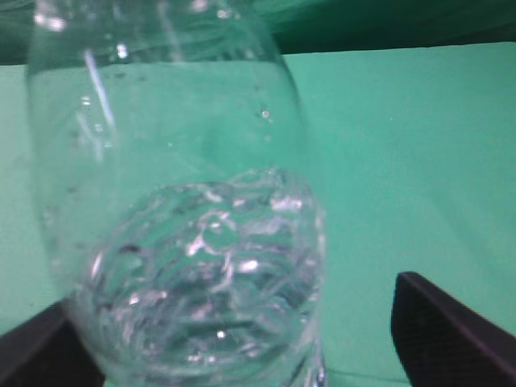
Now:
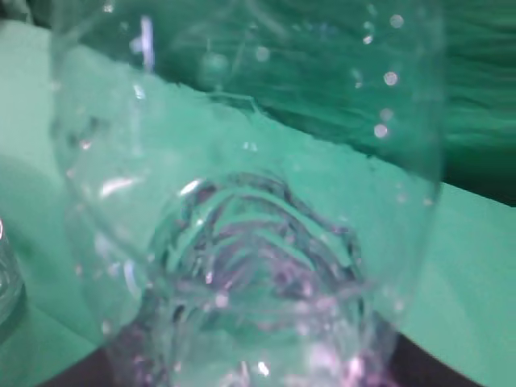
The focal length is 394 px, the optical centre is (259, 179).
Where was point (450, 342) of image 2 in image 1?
[360, 160]
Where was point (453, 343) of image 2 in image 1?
[364, 161]
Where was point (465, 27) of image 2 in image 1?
out of view
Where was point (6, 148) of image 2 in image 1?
out of view
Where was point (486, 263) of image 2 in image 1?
[376, 92]
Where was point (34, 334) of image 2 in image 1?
out of view
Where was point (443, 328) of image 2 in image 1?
[349, 153]
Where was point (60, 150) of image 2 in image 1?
out of view
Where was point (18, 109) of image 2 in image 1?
out of view
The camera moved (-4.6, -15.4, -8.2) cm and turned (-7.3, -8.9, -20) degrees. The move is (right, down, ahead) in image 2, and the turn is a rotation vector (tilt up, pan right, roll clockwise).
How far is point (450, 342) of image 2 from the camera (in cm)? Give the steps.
In image 1: (360, 160)
Lens distortion: small
Without the rotation = (360, 160) rotated by (7.3, 8.9, 20) degrees = (438, 157)
Disparity in y = 157 - 342 = -185 px
Pixels from centre = 157 - 179 = -22 px
Depth = (focal length * move down - pixels from centre * move ahead) / disparity = (394 * (-15.4) - (-22) * (-8.2)) / (-185) = (-6067.6 - 180.4) / (-185) = -6248 / (-185) = 33.8 cm
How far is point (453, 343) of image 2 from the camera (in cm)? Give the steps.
In image 1: (364, 161)
Lens distortion: small
Without the rotation = (364, 161) rotated by (7.3, 8.9, 20) degrees = (442, 159)
Disparity in y = 159 - 343 = -184 px
Pixels from centre = 159 - 179 = -20 px
Depth = (focal length * move down - pixels from centre * move ahead) / disparity = (394 * (-15.4) - (-20) * (-8.2)) / (-184) = (-6067.6 - 164) / (-184) = -6231.6 / (-184) = 33.9 cm
